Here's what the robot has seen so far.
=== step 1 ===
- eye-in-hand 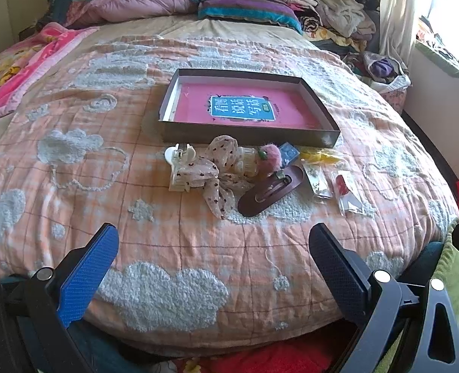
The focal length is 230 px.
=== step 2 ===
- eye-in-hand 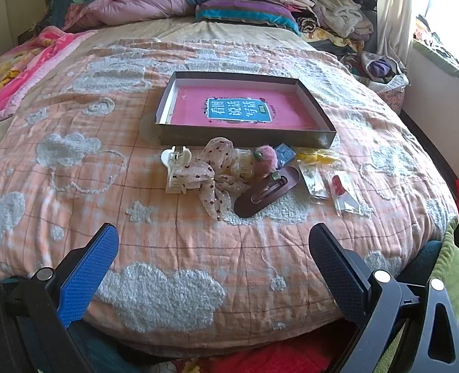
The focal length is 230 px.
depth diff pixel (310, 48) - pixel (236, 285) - 648 mm
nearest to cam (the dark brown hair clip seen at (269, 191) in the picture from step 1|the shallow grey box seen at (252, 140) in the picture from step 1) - the dark brown hair clip
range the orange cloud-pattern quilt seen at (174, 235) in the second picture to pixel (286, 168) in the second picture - 181 mm
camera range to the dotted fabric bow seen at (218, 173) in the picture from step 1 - 289 mm
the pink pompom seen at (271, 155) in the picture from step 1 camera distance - 302 mm
